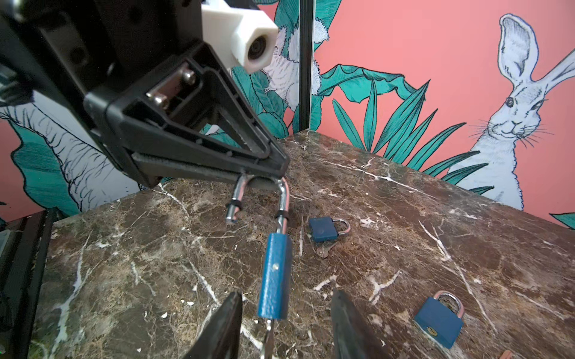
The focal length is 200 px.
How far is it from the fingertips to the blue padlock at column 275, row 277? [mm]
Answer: 13 millimetres
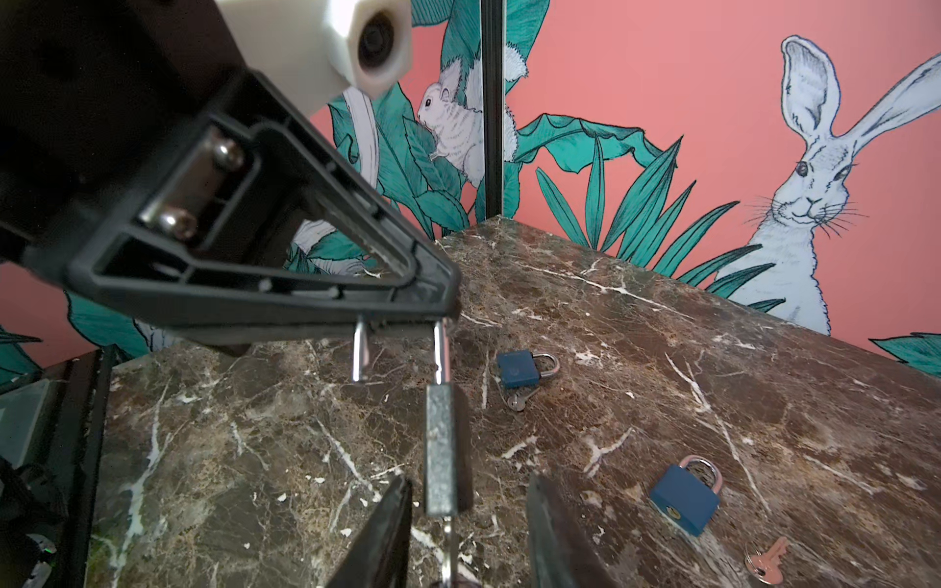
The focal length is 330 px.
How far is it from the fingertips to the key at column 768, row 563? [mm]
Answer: 277 millimetres
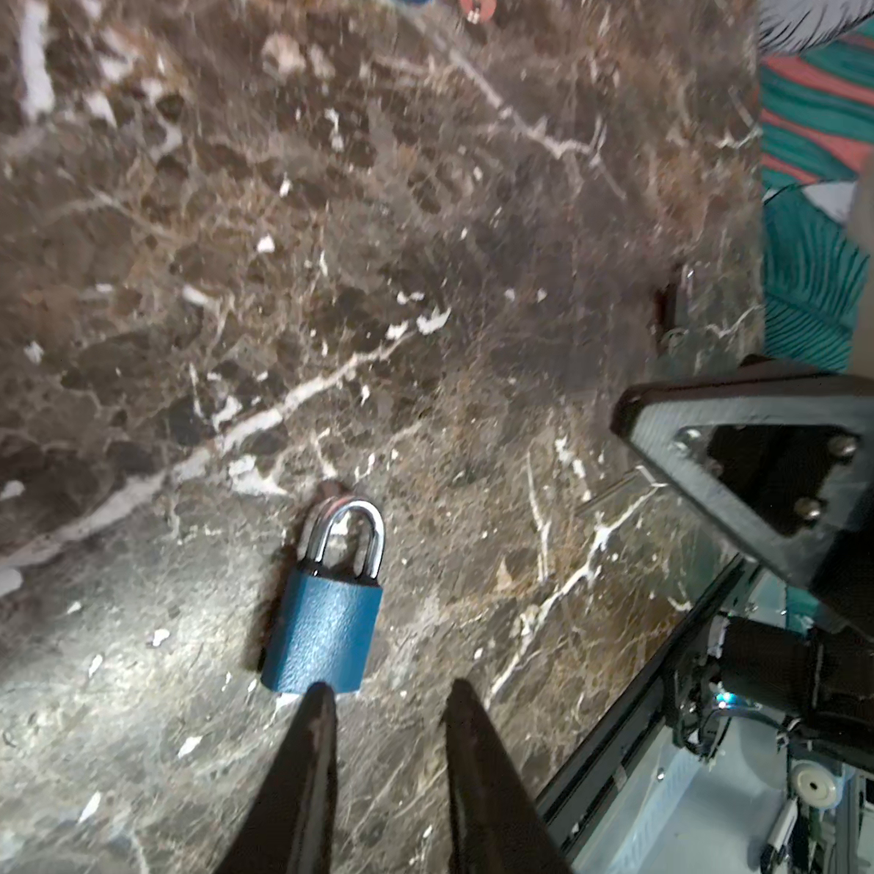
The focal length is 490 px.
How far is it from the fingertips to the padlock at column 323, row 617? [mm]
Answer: 72 millimetres
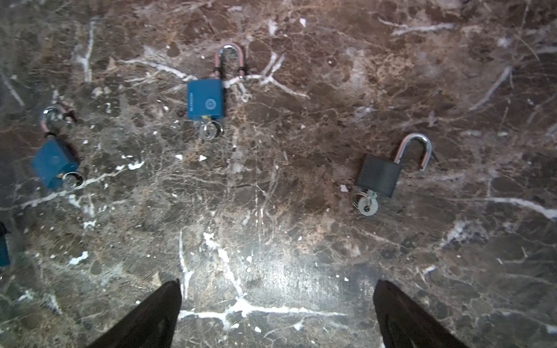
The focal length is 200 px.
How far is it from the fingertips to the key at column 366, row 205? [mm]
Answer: 116 millimetres
